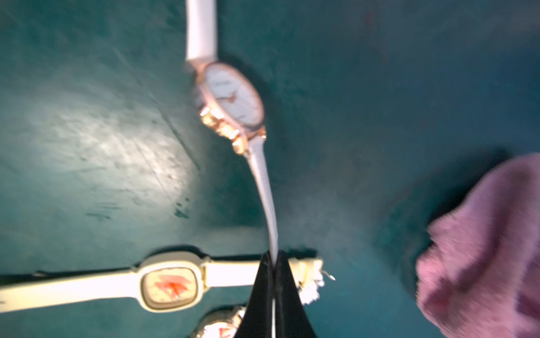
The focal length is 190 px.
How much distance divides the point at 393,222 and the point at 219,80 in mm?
150

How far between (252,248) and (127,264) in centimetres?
6.9

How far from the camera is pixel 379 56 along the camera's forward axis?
0.333ft

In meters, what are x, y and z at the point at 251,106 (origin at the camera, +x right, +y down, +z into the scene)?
(-0.008, -0.022, 0.086)

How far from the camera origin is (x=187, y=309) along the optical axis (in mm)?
122

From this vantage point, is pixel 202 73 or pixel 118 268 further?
pixel 118 268

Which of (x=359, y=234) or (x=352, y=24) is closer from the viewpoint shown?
(x=352, y=24)

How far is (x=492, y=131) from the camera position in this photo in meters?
0.137

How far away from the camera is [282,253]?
97 mm

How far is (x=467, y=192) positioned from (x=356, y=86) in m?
0.136

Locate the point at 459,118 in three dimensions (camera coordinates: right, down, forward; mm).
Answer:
(127, -25, 126)

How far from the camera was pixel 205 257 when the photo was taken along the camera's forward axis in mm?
113

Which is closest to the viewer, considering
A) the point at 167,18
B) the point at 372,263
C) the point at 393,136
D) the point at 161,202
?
the point at 167,18

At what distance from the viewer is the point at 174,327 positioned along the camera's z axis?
0.124 meters

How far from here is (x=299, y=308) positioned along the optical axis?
6.8 cm

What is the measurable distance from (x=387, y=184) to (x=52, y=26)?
183 mm

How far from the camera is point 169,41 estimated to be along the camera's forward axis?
7.9cm

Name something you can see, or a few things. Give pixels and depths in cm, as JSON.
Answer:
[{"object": "round dial", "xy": [234, 96], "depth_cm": 8.3}, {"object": "pink cloth", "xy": [482, 249], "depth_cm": 12.6}, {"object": "squarish dial", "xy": [169, 284], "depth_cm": 10.6}]
